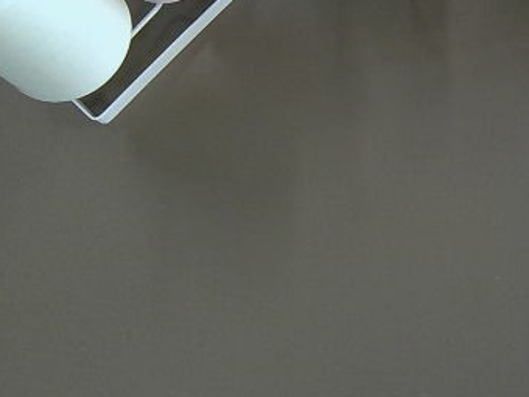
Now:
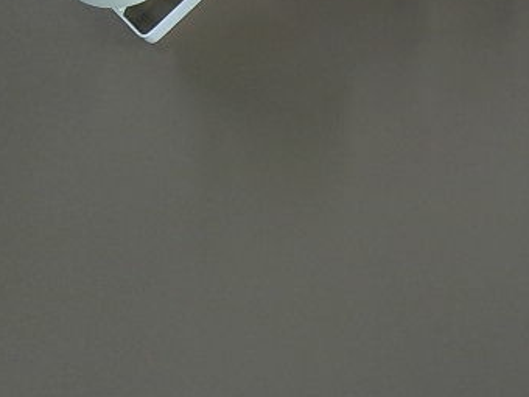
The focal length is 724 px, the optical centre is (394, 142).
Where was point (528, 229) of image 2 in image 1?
[471, 289]
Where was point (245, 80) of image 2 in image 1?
[195, 156]
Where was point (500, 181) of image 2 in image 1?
[442, 243]
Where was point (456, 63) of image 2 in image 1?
[397, 130]
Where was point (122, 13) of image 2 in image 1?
[73, 100]
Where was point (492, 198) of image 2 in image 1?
[436, 260]
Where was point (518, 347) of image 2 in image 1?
out of view
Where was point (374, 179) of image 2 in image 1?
[322, 247]
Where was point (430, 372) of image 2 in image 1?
out of view
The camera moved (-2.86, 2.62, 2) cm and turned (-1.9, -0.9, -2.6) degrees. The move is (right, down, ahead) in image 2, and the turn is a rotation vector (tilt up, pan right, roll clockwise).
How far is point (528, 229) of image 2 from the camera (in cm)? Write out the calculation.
Match in image 1: (471, 289)
Lens distortion: small
Corrected for the turn = (471, 289) rotated by (1.9, 0.9, 2.6) degrees = (476, 268)
Disparity in x = 476 - 528 = -52 px
Pixels from centre = 476 - 394 = 82 px
Depth = (focal length * move right - pixels from centre * move ahead) / disparity = (724 * (-2.86) - 82 * 2) / (-52) = (-2070.64 - 164) / (-52) = -2234.64 / (-52) = 43.0 cm
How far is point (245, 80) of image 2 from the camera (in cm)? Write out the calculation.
Match in image 1: (195, 156)
Lens distortion: small
Corrected for the turn = (195, 156) rotated by (1.9, 0.9, 2.6) degrees = (207, 123)
Disparity in y = 123 - 80 = 43 px
Pixels from centre = 123 - 142 = -19 px
Depth = (focal length * move down - pixels from centre * move ahead) / disparity = (724 * 2.62 - (-19) * 2) / 43 = (1896.88 - (-38)) / 43 = 1934.88 / 43 = 45.0 cm
